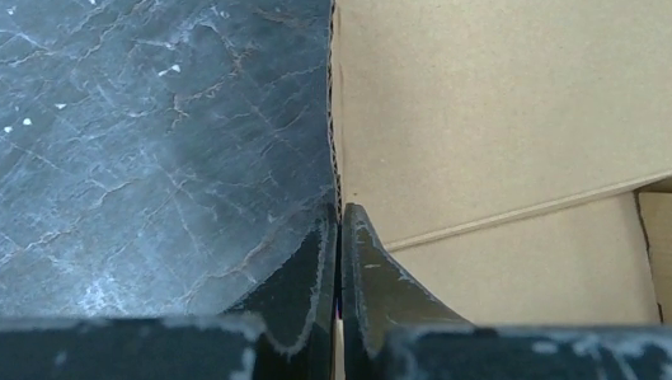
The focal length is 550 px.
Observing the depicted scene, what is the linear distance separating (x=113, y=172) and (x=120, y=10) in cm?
6.7

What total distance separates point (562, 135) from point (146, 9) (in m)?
0.173

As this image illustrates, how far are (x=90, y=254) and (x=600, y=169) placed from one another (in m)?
0.201

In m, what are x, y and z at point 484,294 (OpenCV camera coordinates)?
(0.070, 0.049, 0.260)

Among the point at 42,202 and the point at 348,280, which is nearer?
the point at 348,280

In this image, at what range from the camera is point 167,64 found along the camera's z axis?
0.747 ft

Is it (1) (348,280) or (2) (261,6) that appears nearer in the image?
(1) (348,280)

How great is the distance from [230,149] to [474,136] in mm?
105

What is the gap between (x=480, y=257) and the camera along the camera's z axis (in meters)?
0.260

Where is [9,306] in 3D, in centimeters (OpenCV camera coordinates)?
(-12.4, 4.4, 21.3)

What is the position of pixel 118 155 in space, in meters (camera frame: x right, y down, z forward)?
(-0.088, -0.014, 0.223)

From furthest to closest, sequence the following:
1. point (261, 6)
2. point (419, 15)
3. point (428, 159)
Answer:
point (261, 6) > point (428, 159) > point (419, 15)

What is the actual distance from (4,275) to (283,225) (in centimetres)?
10.8

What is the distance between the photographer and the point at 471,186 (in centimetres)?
18.9

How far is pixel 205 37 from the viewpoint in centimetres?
23.2

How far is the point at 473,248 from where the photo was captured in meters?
0.258

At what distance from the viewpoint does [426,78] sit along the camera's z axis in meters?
0.166

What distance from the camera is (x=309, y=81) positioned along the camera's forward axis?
24.2cm

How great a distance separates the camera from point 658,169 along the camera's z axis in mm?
217

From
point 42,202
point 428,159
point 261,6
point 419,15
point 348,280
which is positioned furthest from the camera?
point 261,6

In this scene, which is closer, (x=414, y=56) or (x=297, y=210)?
(x=414, y=56)

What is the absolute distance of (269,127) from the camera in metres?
0.237

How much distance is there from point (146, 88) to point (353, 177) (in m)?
0.107
